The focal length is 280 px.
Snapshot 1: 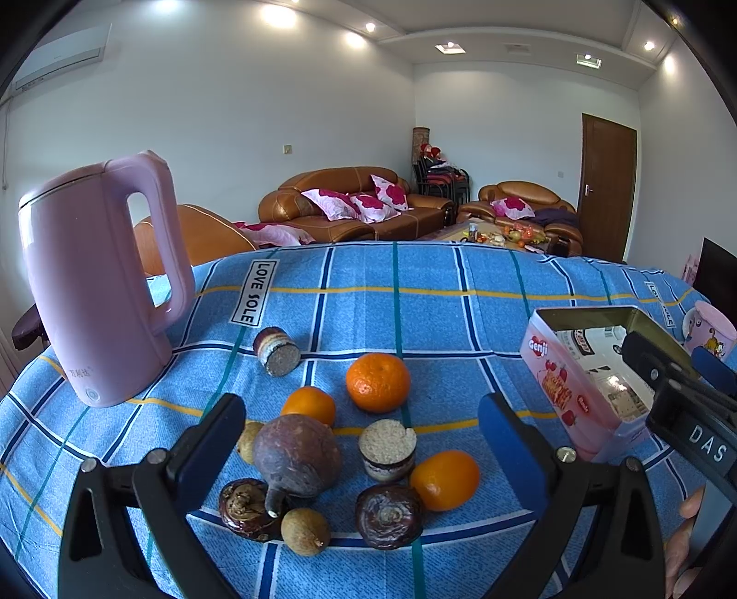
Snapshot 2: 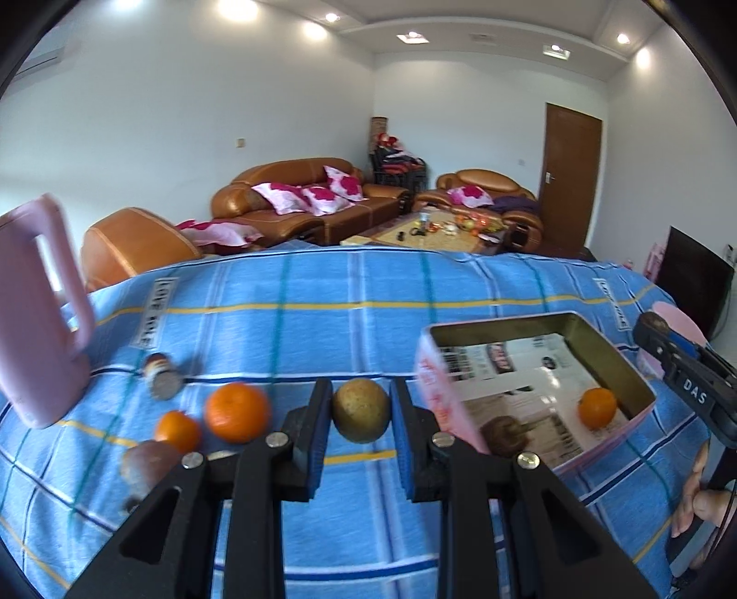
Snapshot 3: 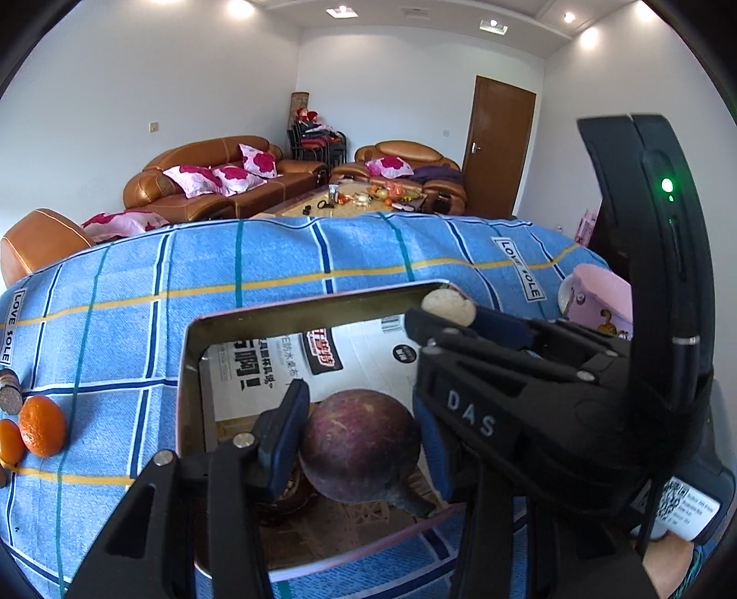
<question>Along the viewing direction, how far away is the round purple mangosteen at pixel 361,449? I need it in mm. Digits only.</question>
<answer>79</answer>
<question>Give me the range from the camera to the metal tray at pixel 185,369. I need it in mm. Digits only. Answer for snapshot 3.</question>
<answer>128</answer>
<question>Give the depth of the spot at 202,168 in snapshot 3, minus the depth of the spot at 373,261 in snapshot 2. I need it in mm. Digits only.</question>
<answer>1441</answer>
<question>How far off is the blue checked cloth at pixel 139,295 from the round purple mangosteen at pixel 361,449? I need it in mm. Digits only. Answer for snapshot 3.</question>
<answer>232</answer>
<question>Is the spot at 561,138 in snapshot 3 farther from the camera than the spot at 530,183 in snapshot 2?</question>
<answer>no</answer>
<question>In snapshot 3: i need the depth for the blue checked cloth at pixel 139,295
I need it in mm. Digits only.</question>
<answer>191</answer>
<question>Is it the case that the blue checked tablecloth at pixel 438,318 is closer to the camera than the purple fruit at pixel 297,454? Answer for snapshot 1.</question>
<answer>no</answer>
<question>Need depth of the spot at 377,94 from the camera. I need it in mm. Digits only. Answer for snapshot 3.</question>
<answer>3044</answer>
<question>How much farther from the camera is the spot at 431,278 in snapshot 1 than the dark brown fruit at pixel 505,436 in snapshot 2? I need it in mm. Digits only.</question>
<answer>149</answer>
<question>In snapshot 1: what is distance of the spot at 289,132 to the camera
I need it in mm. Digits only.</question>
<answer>2180</answer>
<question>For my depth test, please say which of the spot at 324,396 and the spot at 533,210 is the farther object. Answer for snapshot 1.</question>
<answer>spot at 533,210</answer>
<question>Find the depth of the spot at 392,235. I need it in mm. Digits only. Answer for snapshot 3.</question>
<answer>269</answer>
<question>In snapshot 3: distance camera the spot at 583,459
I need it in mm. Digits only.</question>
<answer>39</answer>
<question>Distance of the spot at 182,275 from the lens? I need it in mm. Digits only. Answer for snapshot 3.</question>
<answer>208</answer>
